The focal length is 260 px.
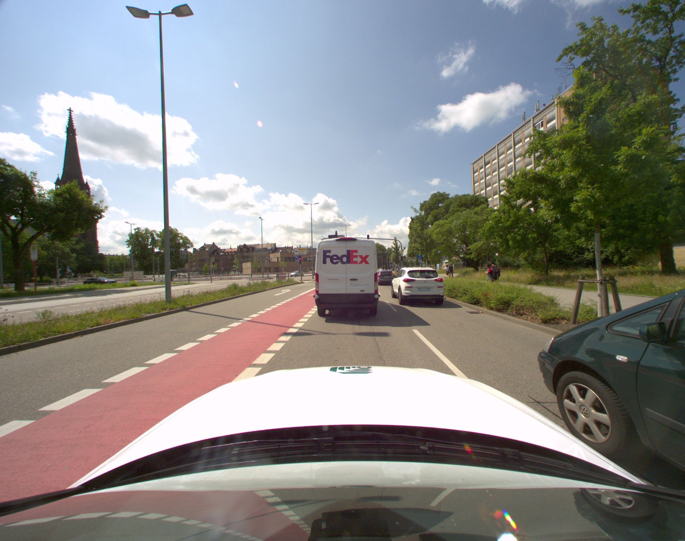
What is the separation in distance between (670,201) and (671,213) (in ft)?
2.59

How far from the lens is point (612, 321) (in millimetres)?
1992

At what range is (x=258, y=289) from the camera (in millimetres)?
18014

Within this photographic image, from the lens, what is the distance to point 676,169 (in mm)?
5315

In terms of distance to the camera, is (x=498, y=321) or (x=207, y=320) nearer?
(x=498, y=321)

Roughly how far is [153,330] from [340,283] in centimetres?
505

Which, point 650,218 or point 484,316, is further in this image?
point 650,218

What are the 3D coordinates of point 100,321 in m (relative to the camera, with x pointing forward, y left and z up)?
(6.97, 6.72, -1.41)

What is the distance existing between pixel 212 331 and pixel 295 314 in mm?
2981

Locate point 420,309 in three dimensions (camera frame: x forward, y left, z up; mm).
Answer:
(9874, -2824, -1549)

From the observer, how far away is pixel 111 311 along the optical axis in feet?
24.3

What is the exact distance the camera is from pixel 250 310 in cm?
985

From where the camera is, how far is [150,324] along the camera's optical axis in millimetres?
7348

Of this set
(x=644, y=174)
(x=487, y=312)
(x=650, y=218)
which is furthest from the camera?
(x=650, y=218)

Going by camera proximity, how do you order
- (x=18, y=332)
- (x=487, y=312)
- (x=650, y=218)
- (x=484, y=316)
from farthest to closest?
1. (x=650, y=218)
2. (x=487, y=312)
3. (x=484, y=316)
4. (x=18, y=332)

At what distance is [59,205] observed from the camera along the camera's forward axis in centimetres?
2238

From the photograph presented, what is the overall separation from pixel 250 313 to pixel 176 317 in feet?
7.61

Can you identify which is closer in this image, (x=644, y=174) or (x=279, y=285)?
(x=644, y=174)

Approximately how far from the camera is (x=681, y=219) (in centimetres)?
1247

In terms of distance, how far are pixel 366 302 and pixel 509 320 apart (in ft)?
13.8

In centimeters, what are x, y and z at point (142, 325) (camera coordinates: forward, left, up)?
(731, 584, -159)

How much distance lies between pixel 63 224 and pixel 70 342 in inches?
1007

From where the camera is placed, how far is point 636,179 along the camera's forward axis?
5.36m
